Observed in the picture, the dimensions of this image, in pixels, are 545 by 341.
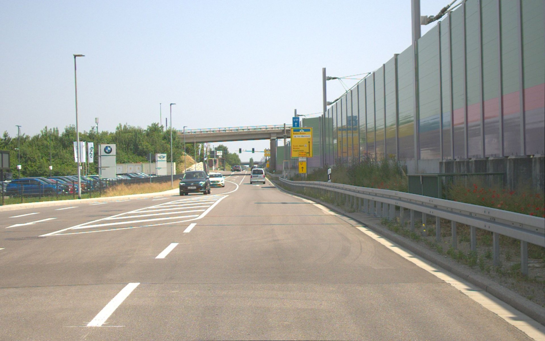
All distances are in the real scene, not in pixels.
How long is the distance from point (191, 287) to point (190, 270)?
196 cm

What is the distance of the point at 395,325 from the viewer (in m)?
8.80

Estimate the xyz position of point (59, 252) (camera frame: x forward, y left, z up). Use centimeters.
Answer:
(1666, 361, -145)

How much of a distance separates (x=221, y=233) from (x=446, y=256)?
7.02 metres

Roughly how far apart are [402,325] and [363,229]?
1256cm

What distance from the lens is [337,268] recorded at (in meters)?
13.4

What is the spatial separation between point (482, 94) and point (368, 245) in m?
11.5

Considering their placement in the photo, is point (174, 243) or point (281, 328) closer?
point (281, 328)

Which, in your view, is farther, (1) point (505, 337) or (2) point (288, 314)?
(2) point (288, 314)

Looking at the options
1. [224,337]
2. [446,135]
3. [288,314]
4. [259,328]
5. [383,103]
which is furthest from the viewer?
[383,103]

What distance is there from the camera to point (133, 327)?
8.64 meters

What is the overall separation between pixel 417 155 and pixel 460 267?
88.6 feet

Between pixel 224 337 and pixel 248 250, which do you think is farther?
pixel 248 250

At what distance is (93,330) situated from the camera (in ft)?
27.9

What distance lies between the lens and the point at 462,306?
986 cm

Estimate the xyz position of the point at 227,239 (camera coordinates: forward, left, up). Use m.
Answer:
(18.94, 0.84, -1.41)

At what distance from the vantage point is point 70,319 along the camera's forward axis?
915 centimetres

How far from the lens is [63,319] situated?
913 cm

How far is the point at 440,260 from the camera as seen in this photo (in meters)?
14.2

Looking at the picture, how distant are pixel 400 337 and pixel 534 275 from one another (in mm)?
3755

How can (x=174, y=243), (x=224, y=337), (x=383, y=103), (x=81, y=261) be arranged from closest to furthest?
(x=224, y=337)
(x=81, y=261)
(x=174, y=243)
(x=383, y=103)

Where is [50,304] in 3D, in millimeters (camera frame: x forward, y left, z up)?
(10197, 2312, -1426)

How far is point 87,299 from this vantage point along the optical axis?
10.4 metres
